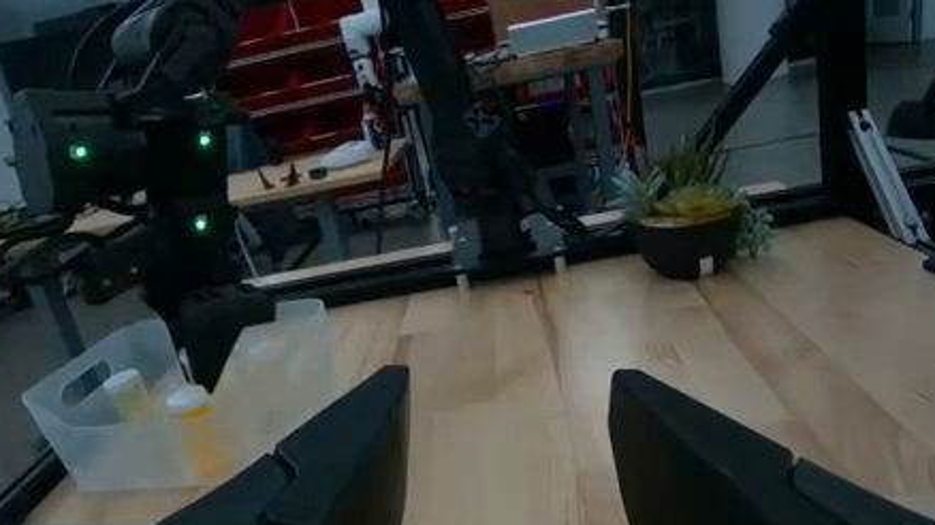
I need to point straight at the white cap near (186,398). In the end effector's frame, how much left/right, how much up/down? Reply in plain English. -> Move 0.195 m to the left and 0.174 m down.
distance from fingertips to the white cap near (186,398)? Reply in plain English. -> Something like 0.408 m.
